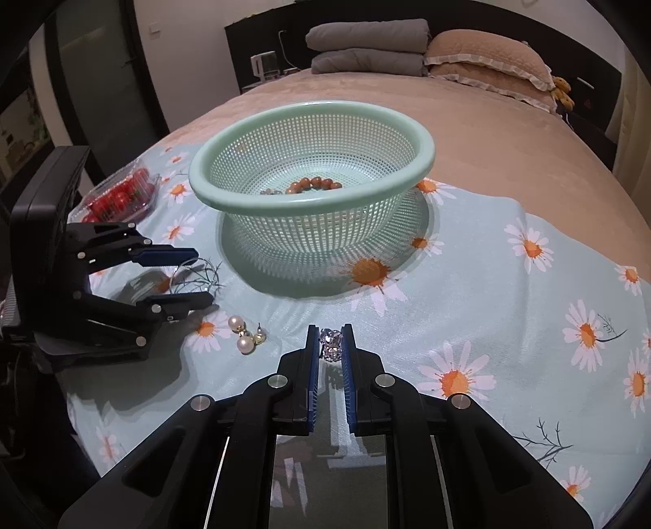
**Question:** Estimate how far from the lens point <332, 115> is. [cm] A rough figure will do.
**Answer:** approximately 25 cm

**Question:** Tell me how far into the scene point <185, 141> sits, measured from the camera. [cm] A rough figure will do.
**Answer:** approximately 50 cm

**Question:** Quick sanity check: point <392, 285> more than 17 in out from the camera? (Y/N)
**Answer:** N

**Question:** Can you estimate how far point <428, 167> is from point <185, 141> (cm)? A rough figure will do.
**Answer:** approximately 61 cm

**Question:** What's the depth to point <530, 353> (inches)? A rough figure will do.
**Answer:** approximately 5 in

